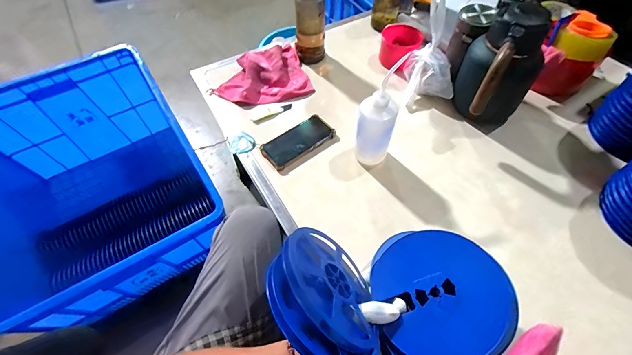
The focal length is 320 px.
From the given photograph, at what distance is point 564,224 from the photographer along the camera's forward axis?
587 mm

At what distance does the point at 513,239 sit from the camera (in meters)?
0.572

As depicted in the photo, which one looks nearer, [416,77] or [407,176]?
[407,176]

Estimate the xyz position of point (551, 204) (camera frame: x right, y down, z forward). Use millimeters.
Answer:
(457, 54, 613)

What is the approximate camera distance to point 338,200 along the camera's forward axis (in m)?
0.629

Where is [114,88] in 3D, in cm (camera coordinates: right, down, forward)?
(-62.2, -27.4, 97.5)

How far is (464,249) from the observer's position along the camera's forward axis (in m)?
0.436

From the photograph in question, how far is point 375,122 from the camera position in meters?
0.592

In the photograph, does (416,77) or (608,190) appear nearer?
(608,190)

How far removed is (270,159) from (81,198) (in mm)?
930

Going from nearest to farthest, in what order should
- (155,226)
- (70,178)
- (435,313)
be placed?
1. (435,313)
2. (155,226)
3. (70,178)

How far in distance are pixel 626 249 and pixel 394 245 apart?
46.4 cm

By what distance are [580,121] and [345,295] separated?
0.730 meters

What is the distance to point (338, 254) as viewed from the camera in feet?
1.585

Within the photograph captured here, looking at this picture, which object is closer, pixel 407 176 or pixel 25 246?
pixel 407 176

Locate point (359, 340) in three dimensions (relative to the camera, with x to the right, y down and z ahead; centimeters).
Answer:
(5.1, 19.3, 37.2)

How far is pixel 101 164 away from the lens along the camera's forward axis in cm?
117.8

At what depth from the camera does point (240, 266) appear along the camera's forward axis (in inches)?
21.06

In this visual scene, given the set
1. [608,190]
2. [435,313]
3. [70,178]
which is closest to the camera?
[435,313]

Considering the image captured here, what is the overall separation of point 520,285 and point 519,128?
1.175ft

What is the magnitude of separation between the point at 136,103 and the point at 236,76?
1.502ft

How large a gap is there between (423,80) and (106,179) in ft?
3.893

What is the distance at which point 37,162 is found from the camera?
1041mm
